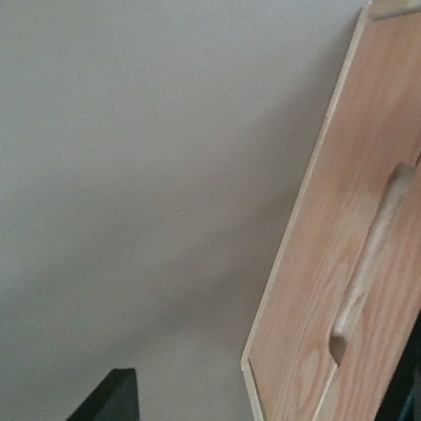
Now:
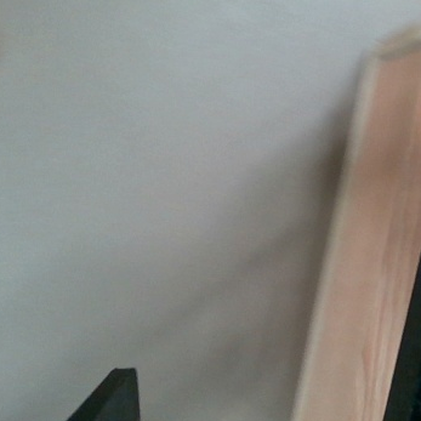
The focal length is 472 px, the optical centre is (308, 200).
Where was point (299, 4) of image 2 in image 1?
out of view
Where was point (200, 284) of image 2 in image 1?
[168, 217]
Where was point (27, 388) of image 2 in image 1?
out of view
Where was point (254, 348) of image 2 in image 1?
[213, 283]
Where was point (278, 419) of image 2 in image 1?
[229, 349]
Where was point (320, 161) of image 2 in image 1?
[299, 113]
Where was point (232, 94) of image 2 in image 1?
[219, 33]
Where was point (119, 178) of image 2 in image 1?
[97, 104]
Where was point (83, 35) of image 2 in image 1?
out of view
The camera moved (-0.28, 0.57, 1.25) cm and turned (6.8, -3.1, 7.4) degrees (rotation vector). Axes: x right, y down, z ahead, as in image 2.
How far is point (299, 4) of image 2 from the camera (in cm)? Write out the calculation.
Same point in image 1: out of view, so can't triangulate
Estimated depth ≈ 35.9 cm
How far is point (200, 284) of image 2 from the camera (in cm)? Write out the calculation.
Same point in image 1: (168, 217)
Lens distortion: small
Corrected for the turn = (168, 217) rotated by (-6.8, 3.1, -7.4) degrees = (201, 289)
Disparity in y = 289 - 284 = 5 px, too small to triangulate
Estimated depth ≈ 36.5 cm
